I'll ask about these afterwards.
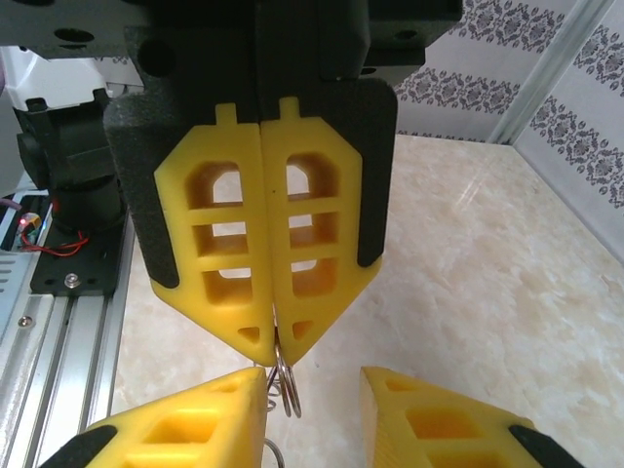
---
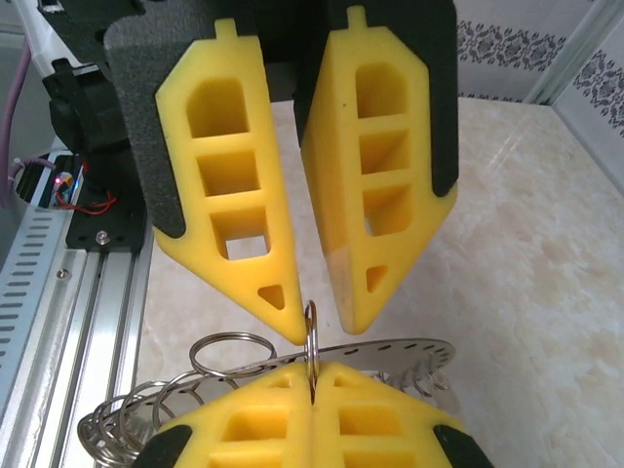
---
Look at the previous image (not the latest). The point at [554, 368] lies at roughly 16.7in from the camera.
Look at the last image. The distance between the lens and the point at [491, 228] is 20.2in.
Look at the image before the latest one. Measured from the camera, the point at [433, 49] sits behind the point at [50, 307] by 13.5in.
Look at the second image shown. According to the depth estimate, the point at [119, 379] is 12.5in from the camera.
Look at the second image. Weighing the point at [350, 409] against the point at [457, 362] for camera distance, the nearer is the point at [350, 409].
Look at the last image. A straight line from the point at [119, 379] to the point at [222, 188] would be 11.8in long.
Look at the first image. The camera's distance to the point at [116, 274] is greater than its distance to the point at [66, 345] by 2.0in.
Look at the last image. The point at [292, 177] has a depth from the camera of 19.7in.
